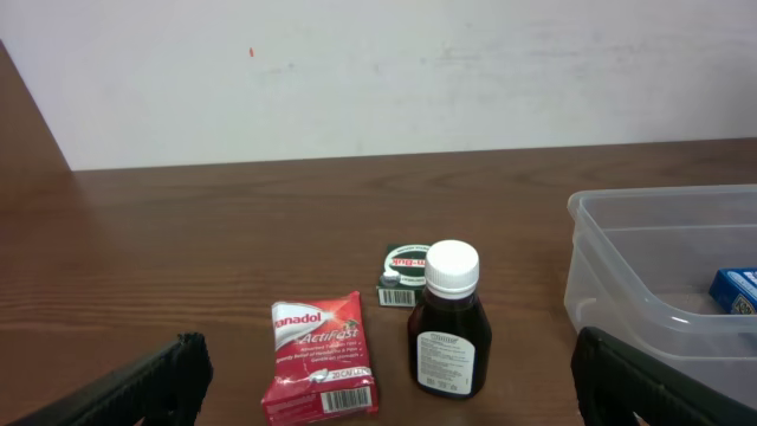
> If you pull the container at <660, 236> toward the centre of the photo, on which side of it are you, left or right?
left
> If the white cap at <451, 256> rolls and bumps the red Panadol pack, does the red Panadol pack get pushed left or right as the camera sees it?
left
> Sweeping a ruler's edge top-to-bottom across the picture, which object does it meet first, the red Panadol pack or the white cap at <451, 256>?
the white cap
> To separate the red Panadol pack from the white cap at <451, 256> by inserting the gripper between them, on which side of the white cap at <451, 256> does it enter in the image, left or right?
left
